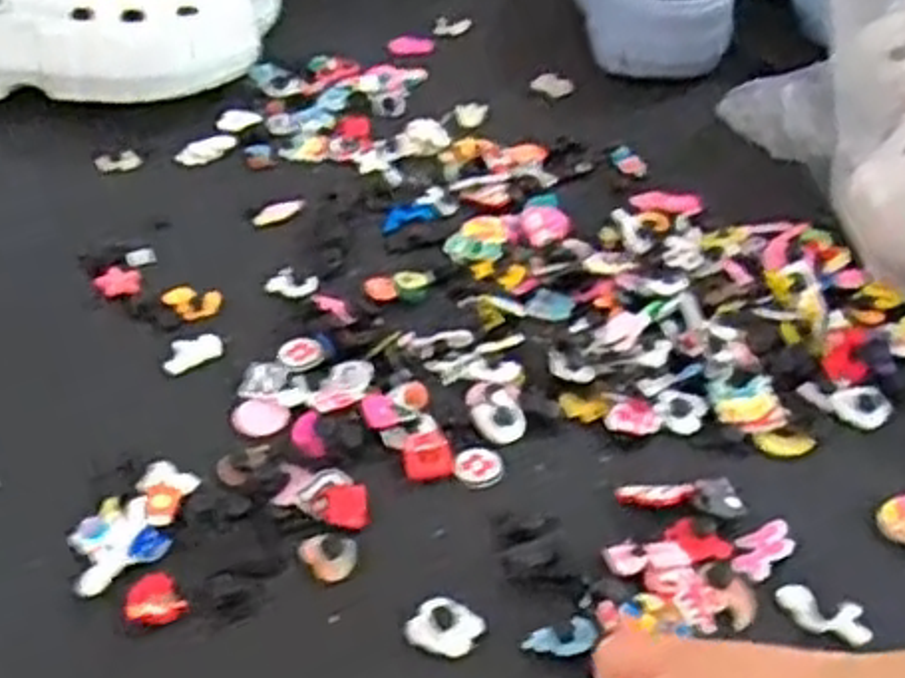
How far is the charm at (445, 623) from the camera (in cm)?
47.7
